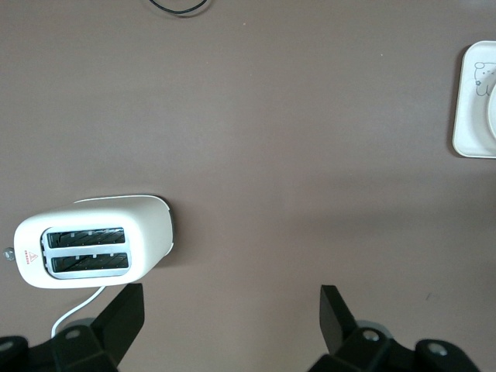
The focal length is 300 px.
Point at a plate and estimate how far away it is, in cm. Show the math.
Position in the image: (474, 137)
Edges: (474, 44), (474, 156)
Size in the image = 156 - 44 = 112 px
Physical size: about 21.5 cm
Depth = focal length * physical size / size in the image = 300 * 21.5 / 112 = 57.6 cm
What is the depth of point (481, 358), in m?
0.65
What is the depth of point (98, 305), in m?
0.66
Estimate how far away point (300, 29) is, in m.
0.58
